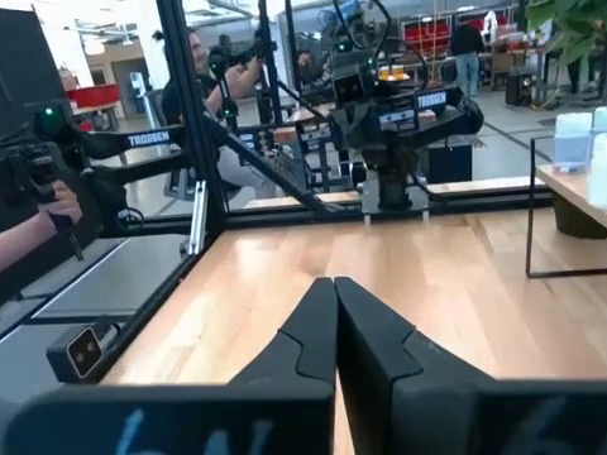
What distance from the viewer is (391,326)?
7.5 cm

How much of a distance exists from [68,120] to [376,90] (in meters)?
0.629

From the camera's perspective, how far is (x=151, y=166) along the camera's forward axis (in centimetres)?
92.0

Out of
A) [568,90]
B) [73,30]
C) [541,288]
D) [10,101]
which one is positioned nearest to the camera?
[541,288]

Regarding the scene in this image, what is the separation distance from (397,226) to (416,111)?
0.220 metres

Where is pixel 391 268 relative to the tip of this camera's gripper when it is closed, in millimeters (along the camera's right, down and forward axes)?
(121, 43, 502)

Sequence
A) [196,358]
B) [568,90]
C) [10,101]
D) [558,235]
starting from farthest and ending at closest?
[568,90] > [10,101] > [558,235] > [196,358]

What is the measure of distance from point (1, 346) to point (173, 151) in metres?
2.072

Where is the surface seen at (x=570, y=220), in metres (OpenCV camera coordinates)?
(0.403, -0.011, 0.612)

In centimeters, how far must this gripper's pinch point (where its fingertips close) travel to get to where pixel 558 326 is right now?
43.1

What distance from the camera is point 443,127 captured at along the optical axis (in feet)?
2.680

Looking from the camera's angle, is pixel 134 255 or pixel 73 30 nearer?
pixel 134 255

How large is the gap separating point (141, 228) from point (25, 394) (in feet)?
4.869

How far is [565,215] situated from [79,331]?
68.3 cm

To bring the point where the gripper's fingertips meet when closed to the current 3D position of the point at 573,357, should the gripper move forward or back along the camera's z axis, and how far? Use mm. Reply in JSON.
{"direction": "forward", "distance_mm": 285}

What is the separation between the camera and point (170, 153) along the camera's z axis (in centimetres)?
94.6

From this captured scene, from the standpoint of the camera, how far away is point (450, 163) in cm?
237.3

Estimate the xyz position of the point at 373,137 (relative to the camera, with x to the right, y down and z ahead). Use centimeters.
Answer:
(10.4, -13.4, 60.6)

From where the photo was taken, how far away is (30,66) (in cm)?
309.5

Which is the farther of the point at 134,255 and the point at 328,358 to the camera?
the point at 134,255

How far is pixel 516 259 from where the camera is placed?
58.3 cm

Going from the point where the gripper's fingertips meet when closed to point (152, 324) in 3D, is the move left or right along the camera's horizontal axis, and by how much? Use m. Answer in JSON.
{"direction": "left", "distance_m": 0.217}

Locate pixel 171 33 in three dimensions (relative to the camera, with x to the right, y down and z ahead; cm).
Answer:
(-23.8, -35.0, 72.9)

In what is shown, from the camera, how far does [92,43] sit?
3.809 meters

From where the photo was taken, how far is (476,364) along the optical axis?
404mm

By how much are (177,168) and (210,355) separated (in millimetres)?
580

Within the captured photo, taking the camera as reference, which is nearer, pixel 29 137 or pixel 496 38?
pixel 29 137
